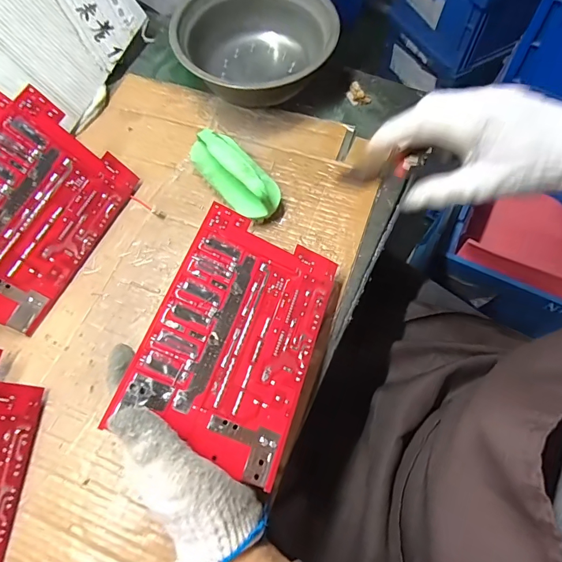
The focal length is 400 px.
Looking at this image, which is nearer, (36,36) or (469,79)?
(36,36)

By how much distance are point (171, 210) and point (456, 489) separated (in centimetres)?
36.1

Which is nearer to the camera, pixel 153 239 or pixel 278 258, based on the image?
pixel 278 258

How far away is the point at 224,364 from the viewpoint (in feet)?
1.00

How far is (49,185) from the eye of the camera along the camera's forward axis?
380 mm

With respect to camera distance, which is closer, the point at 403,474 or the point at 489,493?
the point at 489,493

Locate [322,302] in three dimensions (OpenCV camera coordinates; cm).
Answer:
(3.8, 1.9, 35.5)

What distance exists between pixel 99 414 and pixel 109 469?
1.86 inches

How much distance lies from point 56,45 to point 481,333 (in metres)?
0.61

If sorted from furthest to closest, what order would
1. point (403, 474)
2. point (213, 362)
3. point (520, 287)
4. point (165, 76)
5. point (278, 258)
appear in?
point (520, 287) → point (165, 76) → point (403, 474) → point (278, 258) → point (213, 362)

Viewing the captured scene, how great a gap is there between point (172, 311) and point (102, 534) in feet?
0.61

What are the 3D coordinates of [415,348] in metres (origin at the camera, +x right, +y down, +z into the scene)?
(0.166, 0.084, 0.490)

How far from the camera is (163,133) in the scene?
1.566 ft

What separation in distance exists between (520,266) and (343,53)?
1.24 m

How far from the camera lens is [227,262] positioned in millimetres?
334

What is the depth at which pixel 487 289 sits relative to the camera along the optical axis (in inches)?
25.46

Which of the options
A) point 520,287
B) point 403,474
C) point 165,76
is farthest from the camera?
point 520,287

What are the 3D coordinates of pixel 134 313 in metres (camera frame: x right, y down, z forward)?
(-0.143, 0.032, 0.385)

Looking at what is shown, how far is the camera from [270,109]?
19.05 inches

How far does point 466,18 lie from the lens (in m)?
1.09

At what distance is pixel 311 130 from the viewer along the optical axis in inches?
18.51

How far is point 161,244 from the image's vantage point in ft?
1.37

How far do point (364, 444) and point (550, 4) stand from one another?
2.508 ft
